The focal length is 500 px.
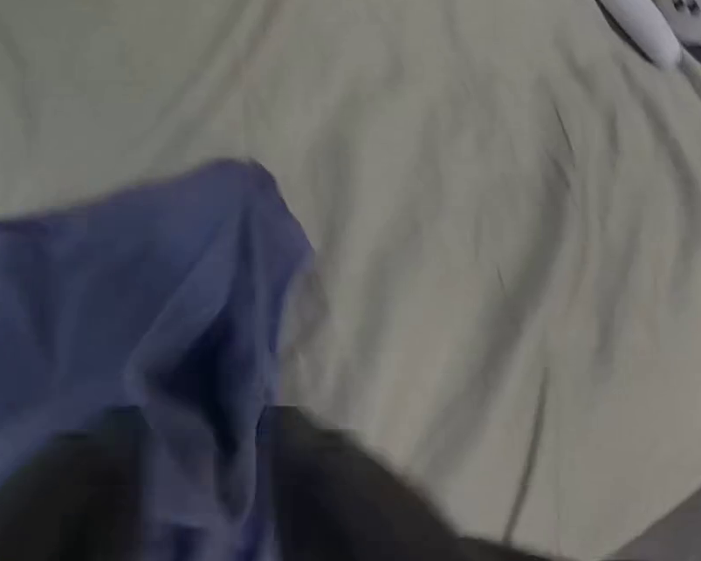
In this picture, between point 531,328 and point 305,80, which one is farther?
point 305,80

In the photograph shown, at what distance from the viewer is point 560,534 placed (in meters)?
0.189

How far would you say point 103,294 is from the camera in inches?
8.02

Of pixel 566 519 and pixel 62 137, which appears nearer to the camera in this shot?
pixel 566 519

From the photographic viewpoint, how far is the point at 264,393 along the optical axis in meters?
0.200

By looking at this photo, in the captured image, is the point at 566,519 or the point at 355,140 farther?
the point at 355,140

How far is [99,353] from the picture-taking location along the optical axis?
19.4 centimetres

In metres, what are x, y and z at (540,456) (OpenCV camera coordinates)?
(0.085, 0.075, 0.203)

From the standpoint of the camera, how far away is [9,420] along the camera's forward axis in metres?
0.179

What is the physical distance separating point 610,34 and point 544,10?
5.3 centimetres

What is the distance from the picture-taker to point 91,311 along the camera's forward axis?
0.658ft

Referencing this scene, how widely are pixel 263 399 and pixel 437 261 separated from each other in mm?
100

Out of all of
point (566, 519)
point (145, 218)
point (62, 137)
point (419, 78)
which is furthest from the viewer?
point (419, 78)

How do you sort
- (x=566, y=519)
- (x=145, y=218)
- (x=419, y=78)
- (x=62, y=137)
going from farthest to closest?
(x=419, y=78) > (x=62, y=137) > (x=145, y=218) > (x=566, y=519)

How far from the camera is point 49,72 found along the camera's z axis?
26.1cm

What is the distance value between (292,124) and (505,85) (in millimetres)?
132

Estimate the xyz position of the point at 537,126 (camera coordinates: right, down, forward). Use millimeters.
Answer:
(111, -82, 270)

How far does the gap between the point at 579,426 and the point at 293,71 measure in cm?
23.7

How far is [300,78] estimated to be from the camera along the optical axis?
10.58 inches

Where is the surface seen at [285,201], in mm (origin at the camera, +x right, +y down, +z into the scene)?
(-31, -38, 238)

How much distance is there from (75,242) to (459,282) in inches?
7.21

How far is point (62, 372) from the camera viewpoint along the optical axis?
19.0 centimetres

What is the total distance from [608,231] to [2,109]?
366 millimetres
